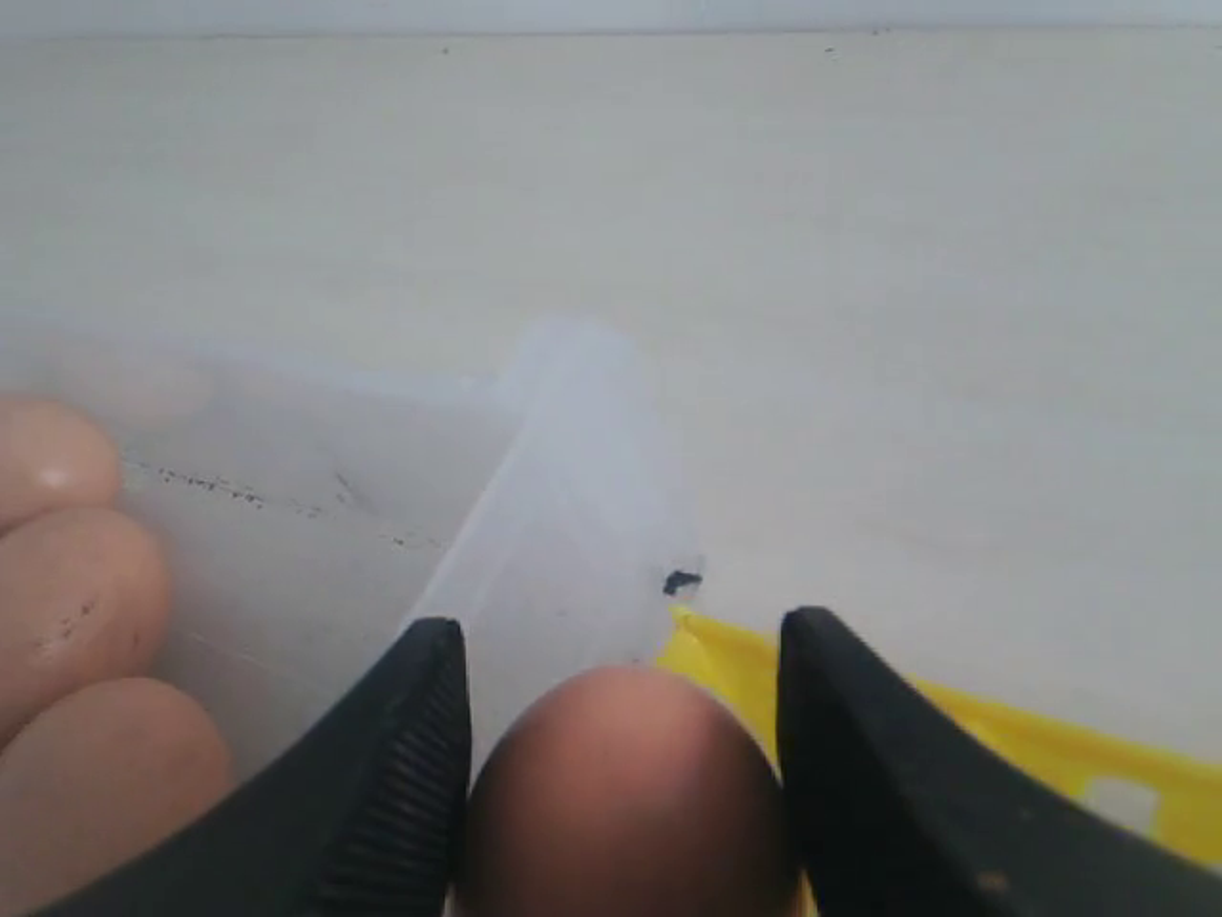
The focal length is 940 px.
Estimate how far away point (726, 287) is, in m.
0.270
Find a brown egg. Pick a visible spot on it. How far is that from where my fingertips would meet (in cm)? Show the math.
Where the fingertips would meet: at (621, 685), depth ≈ 12.0 cm
Brown egg: at (625, 801), depth ≈ 8.7 cm
Forward = object depth - fingertip depth = 8.7 - 12.0 = -3.3 cm
Right of the fingertips ≈ 0.0 cm
Down from the fingertips ≈ 0.1 cm
Total distance = √(forward² + right² + down²) = √((-3.3)² + 0.0² + 0.1²) = 3.3 cm
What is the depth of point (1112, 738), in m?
0.168
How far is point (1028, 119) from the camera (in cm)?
28.6
